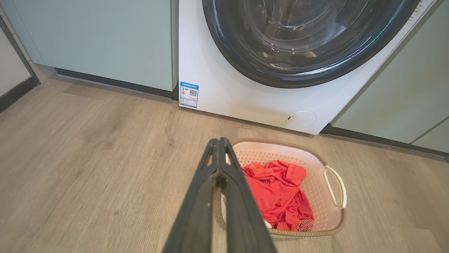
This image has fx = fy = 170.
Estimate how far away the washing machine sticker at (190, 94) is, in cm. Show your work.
Actual size ~ 6.6 cm
Edges: (180, 94), (197, 95)
Apparent size = sqrt((197 - 180)**2 + (95 - 94)**2) = 17 px
Distance = focal length * actual size / apparent size = 170 * 6.6 / 17 = 66.0 cm
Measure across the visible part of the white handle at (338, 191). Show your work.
Actual size ~ 10.3 cm
Edges: (328, 166), (344, 207)
Apparent size = sqrt((344 - 328)**2 + (207 - 166)**2) = 44 px
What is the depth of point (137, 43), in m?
0.540
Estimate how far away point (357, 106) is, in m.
0.630
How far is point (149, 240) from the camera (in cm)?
41.0
